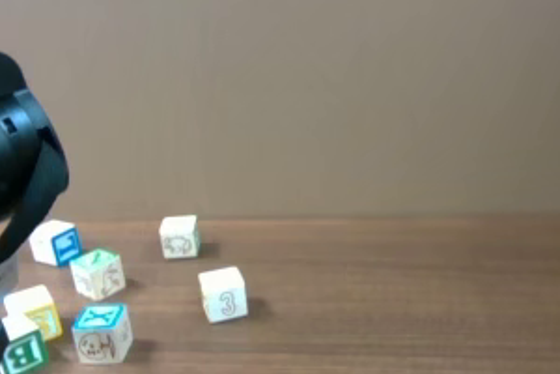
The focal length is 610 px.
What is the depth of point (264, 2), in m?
0.554
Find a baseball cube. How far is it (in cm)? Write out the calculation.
Location: (99, 326)
Opposite edges: (73, 334), (131, 334)
Size in pixels = 131 - 73 = 58 px
Real size: about 3.8 cm
Distance = focal length * real size / size in pixels = 610 * 3.8 / 58 = 40.0 cm
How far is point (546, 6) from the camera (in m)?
0.550
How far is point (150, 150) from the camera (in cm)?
61.8
